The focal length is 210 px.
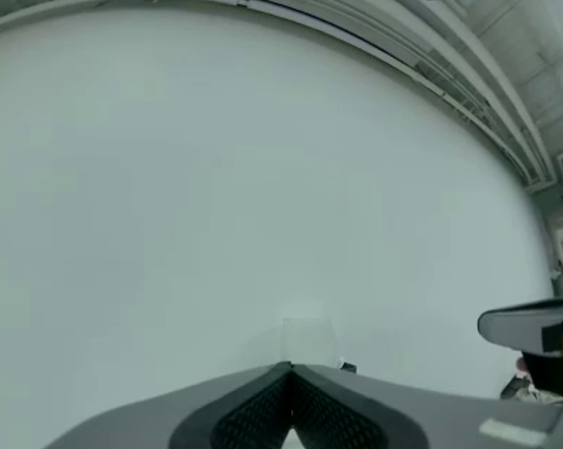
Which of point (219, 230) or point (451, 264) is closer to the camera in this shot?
point (219, 230)

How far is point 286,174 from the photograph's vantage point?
20.76 inches

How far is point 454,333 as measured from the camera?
53.4 cm

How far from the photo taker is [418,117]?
101.0 cm

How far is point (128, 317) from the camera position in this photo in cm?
30.3

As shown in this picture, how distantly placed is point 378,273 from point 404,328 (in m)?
0.17

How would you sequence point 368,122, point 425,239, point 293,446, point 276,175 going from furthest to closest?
1. point 368,122
2. point 425,239
3. point 276,175
4. point 293,446

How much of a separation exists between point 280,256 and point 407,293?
0.38 m

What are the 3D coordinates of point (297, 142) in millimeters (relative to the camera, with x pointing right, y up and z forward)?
(44, 226, 584)

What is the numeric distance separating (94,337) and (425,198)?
101.2 cm

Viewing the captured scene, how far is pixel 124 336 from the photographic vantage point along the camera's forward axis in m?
0.29

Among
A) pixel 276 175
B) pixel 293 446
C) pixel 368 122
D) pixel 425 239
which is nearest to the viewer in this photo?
pixel 293 446

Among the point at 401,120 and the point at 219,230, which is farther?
the point at 401,120

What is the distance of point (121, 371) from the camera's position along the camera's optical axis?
0.855 ft

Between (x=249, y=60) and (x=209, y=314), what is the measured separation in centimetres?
83.8

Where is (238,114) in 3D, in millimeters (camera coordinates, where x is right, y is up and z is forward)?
(-116, 302, 560)

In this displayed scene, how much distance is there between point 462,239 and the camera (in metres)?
0.73

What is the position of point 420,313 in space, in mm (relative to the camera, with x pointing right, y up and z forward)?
(397, -242, 510)

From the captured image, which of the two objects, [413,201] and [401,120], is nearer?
[413,201]

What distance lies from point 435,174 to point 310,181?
2.200 ft

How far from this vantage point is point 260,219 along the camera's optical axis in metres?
0.46

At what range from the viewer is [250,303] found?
1.255 feet

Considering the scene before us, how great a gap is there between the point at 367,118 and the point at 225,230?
0.71 meters
